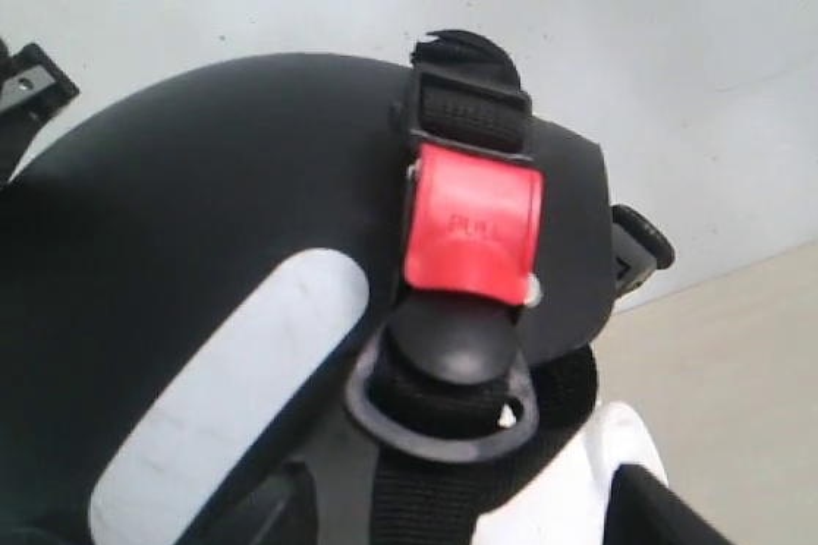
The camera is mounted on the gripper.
left/right + up/down from the tool axis to the red buckle

Go 0.2 centimetres to the right and 4.8 centimetres up.

Robot, how far forward along the tool axis is the red buckle from your fingertips?

Approximately 1.8 centimetres.

